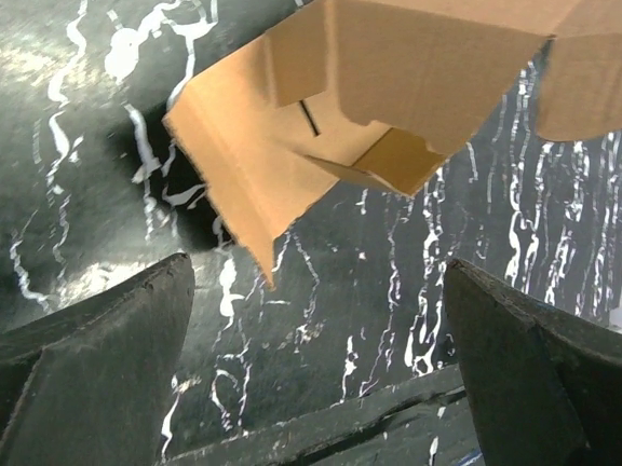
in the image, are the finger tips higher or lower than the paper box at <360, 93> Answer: lower
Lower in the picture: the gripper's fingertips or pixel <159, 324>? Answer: pixel <159, 324>
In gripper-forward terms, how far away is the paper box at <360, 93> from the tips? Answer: approximately 8.0 centimetres
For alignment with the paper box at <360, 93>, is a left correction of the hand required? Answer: no
